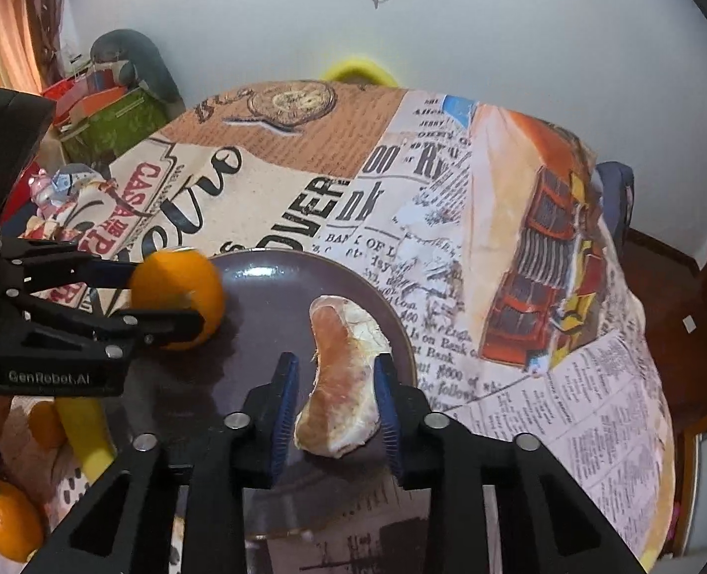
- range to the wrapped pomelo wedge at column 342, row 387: 6 inches
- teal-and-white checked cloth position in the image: not in frame
